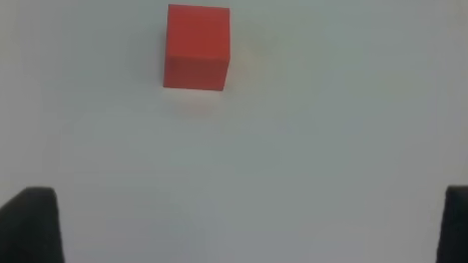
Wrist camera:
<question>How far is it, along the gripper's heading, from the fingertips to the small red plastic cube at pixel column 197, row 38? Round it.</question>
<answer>10 in</answer>
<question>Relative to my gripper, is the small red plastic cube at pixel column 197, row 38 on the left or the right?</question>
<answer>Left</answer>
